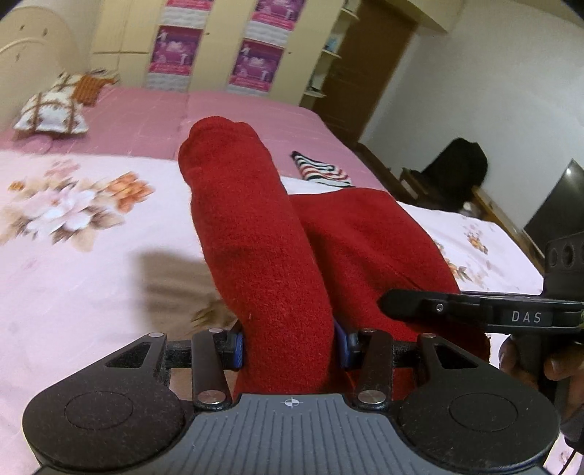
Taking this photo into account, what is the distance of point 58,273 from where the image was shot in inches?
8.55

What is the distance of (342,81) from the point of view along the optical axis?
2618mm

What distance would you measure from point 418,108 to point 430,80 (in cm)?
38.6

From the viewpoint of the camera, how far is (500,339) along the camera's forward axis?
411 millimetres

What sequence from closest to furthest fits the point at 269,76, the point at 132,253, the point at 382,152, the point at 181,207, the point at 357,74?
the point at 132,253, the point at 181,207, the point at 269,76, the point at 357,74, the point at 382,152

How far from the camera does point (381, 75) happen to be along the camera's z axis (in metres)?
2.63

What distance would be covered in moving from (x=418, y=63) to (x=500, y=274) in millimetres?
2988

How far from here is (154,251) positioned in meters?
0.29

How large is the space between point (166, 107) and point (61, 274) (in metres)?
1.44

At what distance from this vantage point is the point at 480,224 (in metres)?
0.75

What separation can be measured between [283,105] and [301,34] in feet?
2.74

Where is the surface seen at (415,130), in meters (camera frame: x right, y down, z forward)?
(1.362, -1.358, 2.579)

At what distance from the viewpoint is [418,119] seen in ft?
8.29

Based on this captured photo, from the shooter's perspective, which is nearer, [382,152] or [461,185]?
[461,185]

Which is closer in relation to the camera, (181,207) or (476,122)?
(181,207)

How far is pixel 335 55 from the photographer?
214.0cm

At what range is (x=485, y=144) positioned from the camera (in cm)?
185.2

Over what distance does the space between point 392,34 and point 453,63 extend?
78.5 cm

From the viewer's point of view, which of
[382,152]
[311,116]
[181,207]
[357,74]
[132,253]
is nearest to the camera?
[132,253]

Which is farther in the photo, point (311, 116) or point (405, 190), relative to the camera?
point (405, 190)

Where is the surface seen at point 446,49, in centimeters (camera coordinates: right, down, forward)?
(166.5, -220.5, 197.0)

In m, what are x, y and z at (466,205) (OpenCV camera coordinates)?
(1.418, -0.400, 1.873)

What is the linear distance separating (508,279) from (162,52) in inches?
101.59
